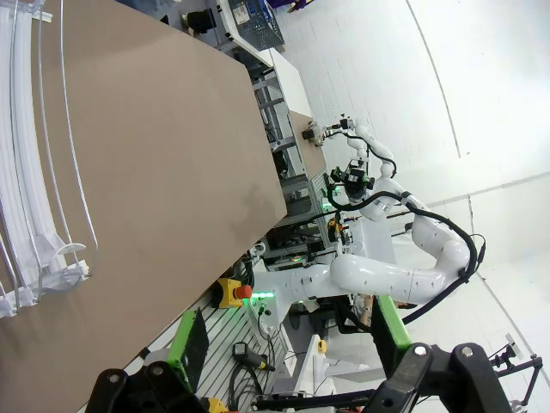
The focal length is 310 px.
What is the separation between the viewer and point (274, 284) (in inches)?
39.68

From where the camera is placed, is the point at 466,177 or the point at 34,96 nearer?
the point at 34,96

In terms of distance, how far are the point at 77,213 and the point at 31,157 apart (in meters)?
0.10

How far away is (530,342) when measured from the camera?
1881mm

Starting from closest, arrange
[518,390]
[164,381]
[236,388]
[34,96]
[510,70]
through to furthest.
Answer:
[164,381] → [34,96] → [236,388] → [518,390] → [510,70]

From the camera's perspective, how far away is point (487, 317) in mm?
2488

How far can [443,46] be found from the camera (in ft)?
9.72

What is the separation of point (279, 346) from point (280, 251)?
191.7 centimetres

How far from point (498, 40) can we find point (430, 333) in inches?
139.03

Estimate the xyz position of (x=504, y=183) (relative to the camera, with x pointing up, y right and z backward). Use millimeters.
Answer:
(467, 2677, -3036)

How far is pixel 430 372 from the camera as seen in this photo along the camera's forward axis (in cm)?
9.4

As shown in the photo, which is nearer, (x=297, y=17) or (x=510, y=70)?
(x=510, y=70)

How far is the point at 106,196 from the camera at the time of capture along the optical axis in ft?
1.28

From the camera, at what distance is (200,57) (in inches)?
29.06

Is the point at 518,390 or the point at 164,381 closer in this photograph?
the point at 164,381

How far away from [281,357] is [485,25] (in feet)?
13.67

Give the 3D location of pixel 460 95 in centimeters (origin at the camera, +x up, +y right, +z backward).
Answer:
(149.6, 211.2, -304.2)

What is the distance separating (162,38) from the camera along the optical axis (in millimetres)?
574

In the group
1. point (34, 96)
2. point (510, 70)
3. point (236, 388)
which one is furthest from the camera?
point (510, 70)

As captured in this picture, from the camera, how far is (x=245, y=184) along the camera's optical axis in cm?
86.6

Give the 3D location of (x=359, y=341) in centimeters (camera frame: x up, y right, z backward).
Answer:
(-134.4, 89.0, -328.4)

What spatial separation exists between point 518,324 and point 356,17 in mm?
3891

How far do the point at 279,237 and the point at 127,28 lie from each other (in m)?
2.79
